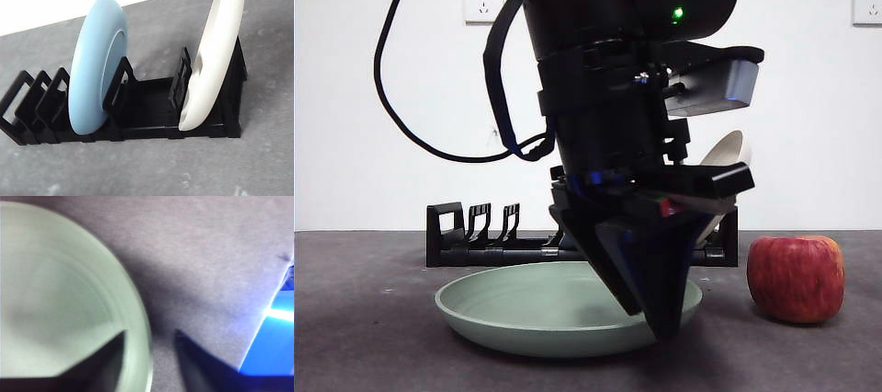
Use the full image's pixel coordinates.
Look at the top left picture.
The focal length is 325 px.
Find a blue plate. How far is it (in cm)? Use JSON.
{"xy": [97, 62], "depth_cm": 39.2}
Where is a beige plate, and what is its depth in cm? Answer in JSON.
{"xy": [217, 49], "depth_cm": 31.0}
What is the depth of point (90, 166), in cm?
50.2
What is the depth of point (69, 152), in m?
0.540
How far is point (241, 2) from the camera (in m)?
0.330
